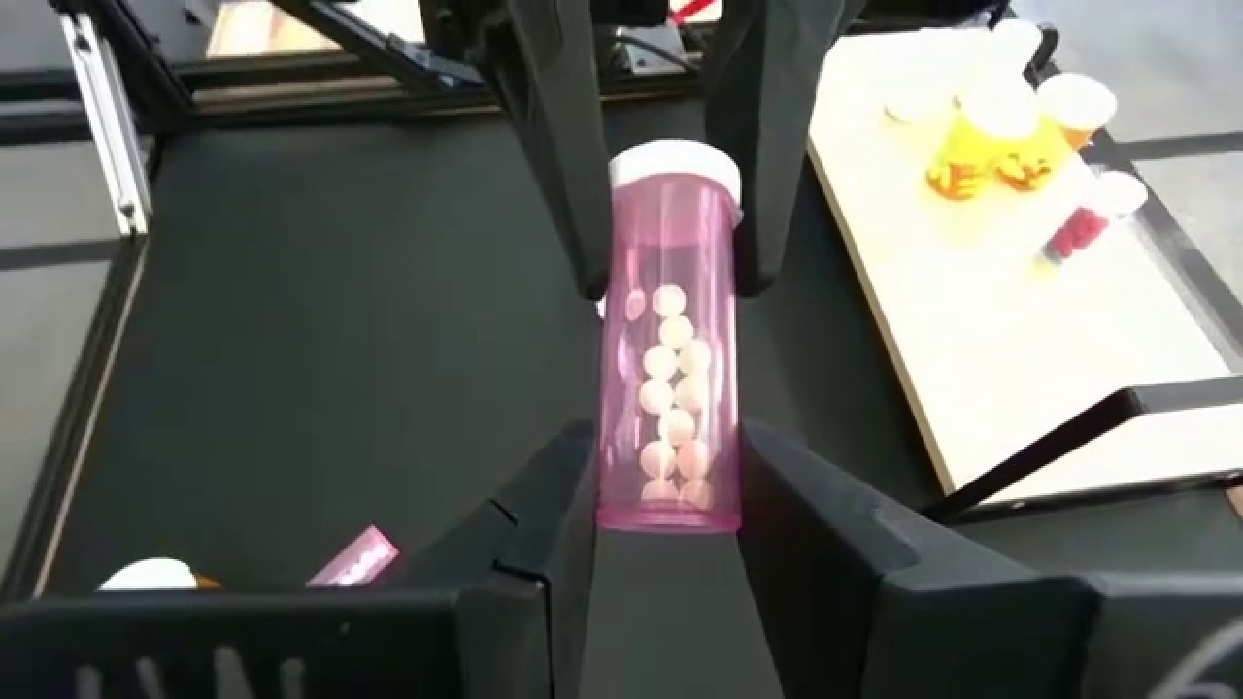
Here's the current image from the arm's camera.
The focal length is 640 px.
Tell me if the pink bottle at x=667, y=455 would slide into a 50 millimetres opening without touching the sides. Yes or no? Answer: yes
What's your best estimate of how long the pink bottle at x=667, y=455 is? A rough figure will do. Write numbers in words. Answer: sixty-four millimetres
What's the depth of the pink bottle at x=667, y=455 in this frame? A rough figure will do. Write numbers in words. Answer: ninety-two millimetres
